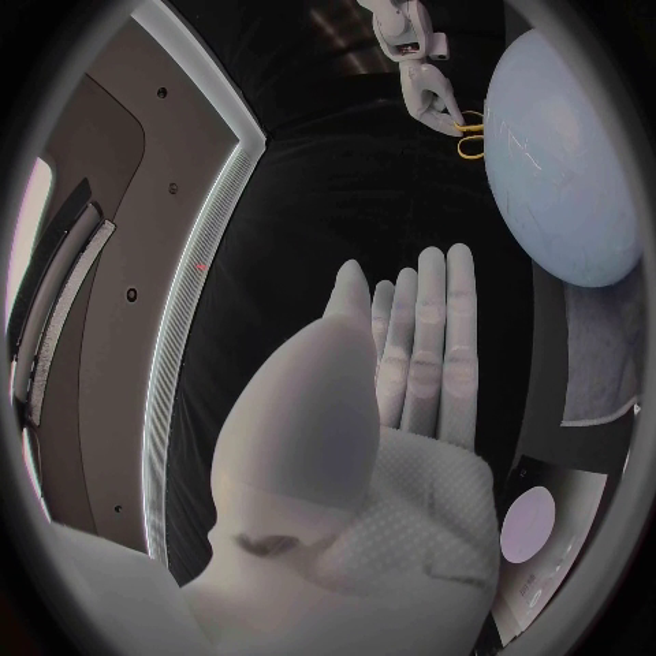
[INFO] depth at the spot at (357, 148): 859 mm
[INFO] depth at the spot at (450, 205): 601 mm
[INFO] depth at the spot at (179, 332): 1087 mm
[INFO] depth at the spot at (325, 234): 812 mm
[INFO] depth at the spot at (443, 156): 641 mm
